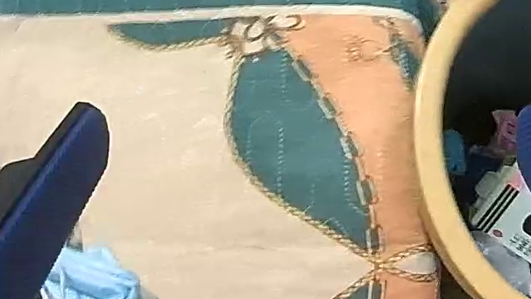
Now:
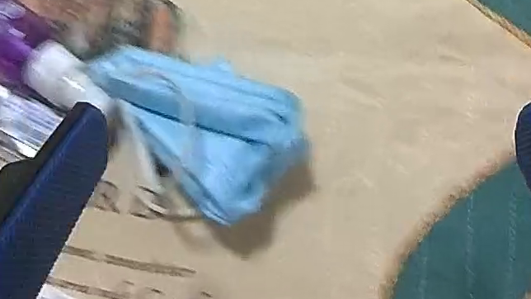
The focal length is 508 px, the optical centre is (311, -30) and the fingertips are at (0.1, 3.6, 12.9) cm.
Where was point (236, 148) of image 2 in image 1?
out of view
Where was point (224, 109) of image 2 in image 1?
[88, 281]
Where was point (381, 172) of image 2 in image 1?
out of view
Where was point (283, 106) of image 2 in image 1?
[128, 281]
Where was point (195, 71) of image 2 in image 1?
[74, 256]
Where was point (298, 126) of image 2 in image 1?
[137, 295]
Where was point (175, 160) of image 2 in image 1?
out of view
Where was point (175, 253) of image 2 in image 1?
out of view
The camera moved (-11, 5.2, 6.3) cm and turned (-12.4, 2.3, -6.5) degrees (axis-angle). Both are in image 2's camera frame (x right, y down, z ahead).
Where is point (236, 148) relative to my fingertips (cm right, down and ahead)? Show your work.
Match in image 1: out of view, so can't triangulate
Depth by eye ≈ 16.9 cm
Right of the camera ≈ -2.6 cm
Down from the camera ≈ 6.3 cm
Offset = (right, down, depth) - fingertips = (-2.6, 6.3, 16.9) - (0.1, 3.6, 12.9) = (-2.7, 2.7, 4.0) cm
Between the fingers? no
